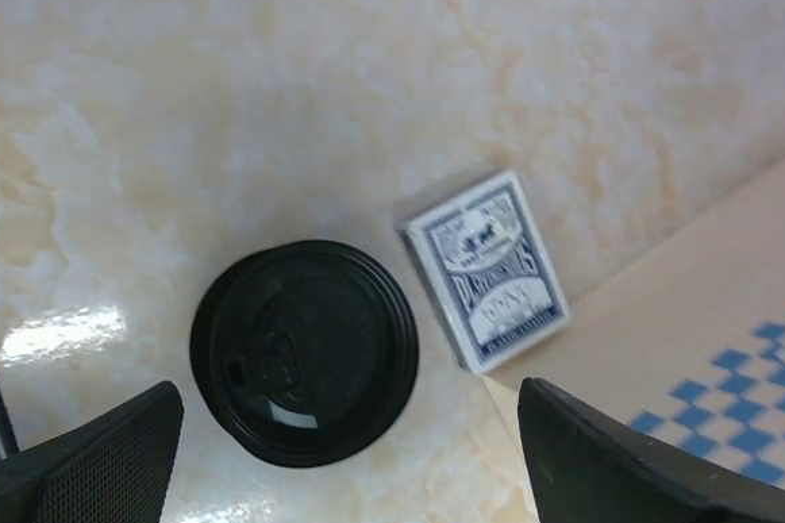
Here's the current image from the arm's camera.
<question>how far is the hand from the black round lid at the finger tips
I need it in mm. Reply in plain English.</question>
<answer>Close to 102 mm.</answer>
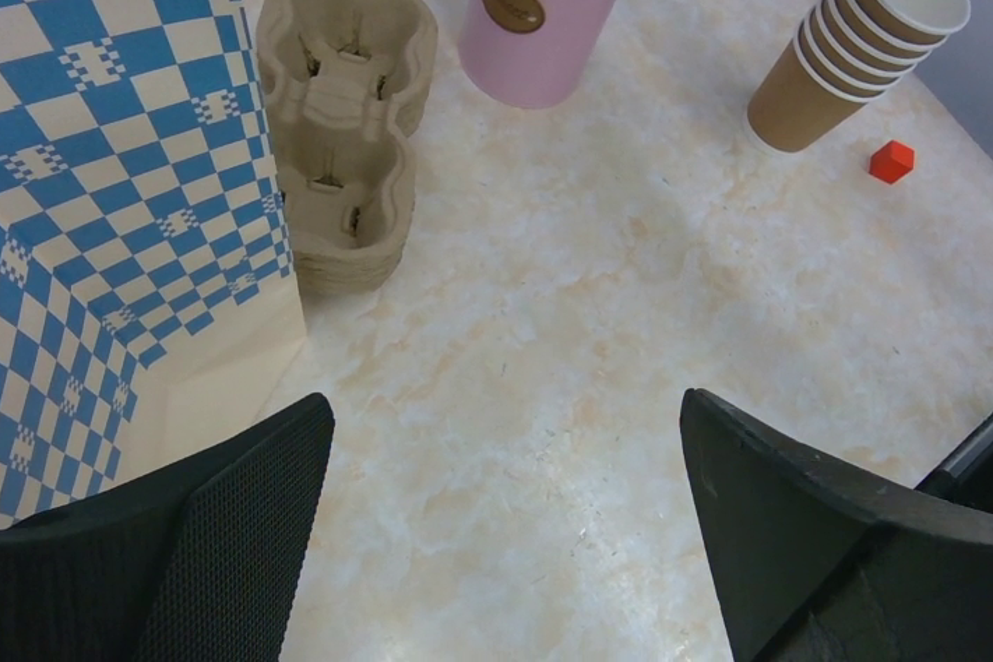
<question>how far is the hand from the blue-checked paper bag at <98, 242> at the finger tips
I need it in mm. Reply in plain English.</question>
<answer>Close to 143 mm.</answer>
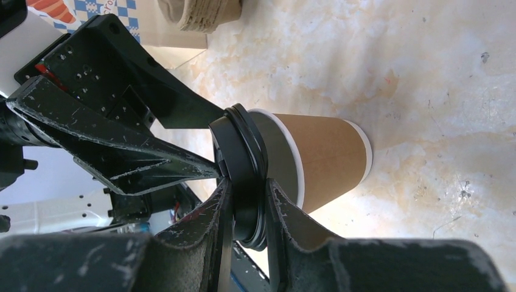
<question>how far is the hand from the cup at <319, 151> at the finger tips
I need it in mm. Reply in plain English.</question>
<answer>Close to 51 mm.</answer>
